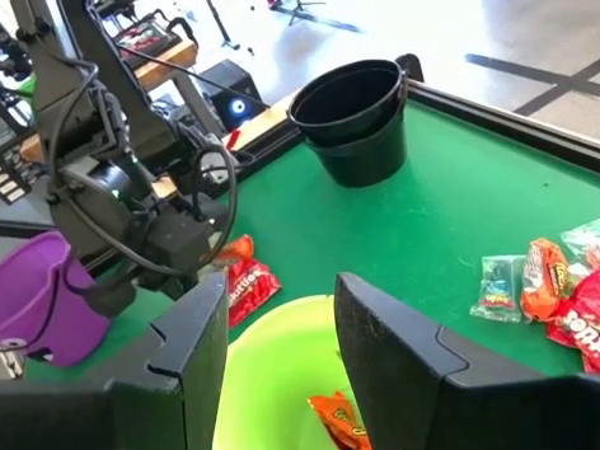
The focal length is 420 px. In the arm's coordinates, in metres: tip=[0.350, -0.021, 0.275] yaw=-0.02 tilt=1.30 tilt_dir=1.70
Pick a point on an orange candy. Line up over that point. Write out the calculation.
Orange candy: pixel (337, 420)
Where the gripper would land: below the image
Error right in the image: about -0.063 m
Error up in the image: about 0.096 m
Image right, in the arm's axes = (cos(yaw), sin(yaw)) = (cos(-0.02), sin(-0.02)) = (1.000, -0.020)
Image up, in the arm's axes = (-sin(yaw), cos(yaw)) = (0.020, 1.000)
Move = error right * image right + error up * image up = -0.063 * (1.000, -0.020) + 0.096 * (0.020, 1.000) = (-0.061, 0.097) m
Target = tip + move = (0.350, -0.021) + (-0.061, 0.097) = (0.289, 0.076) m
Distance to move = sqrt((-0.061)^2 + 0.097^2) = 0.115 m
Lined up already (within 0.02 m)? 0.115 >= 0.02, so no
